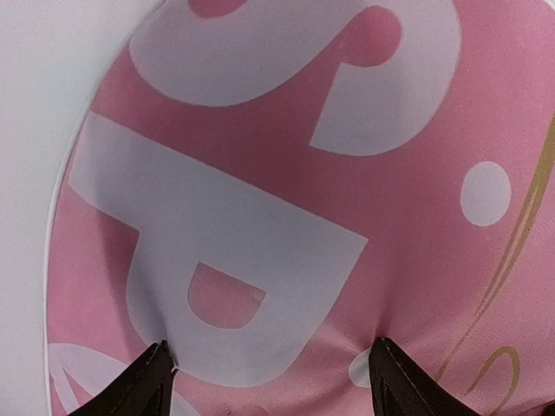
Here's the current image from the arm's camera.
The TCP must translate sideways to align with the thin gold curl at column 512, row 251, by nine centimetres to the right.
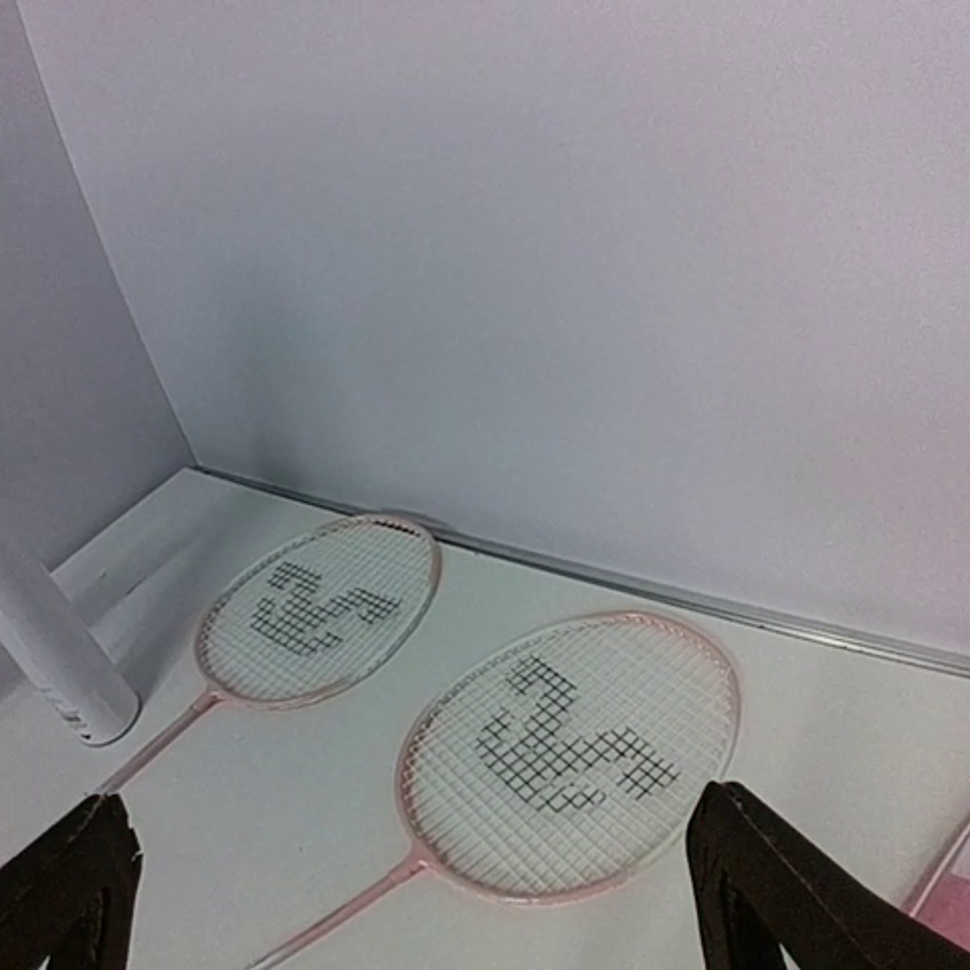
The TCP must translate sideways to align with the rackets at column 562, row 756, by ten centimetres to the right.
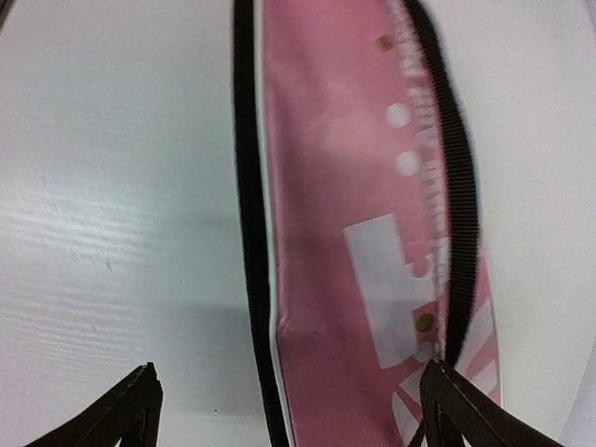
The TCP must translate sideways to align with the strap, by two centimetres to the left.
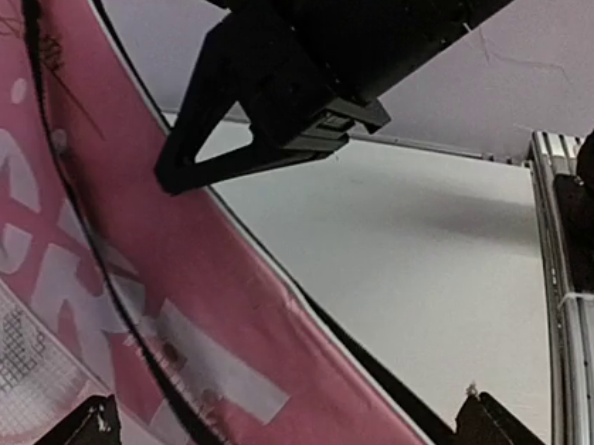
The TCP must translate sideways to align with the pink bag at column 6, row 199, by seventeen centimetres to the left.
